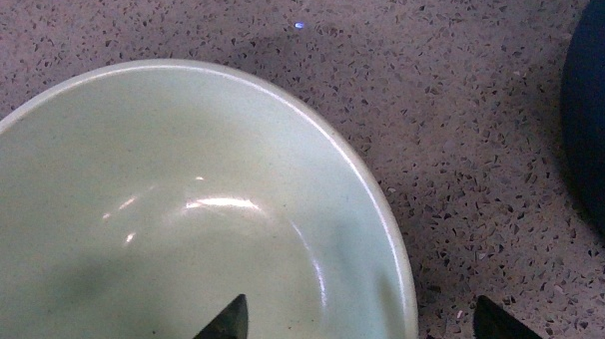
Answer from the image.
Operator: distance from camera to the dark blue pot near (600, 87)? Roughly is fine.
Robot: Close to 11 cm.
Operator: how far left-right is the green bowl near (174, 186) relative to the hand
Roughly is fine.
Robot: Estimate: 6 cm left.
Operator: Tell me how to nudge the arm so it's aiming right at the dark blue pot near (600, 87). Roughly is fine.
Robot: Shift 7 cm right and 5 cm up.
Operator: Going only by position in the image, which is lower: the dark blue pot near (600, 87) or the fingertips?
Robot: In the image, the fingertips appear lower than the dark blue pot near (600, 87).
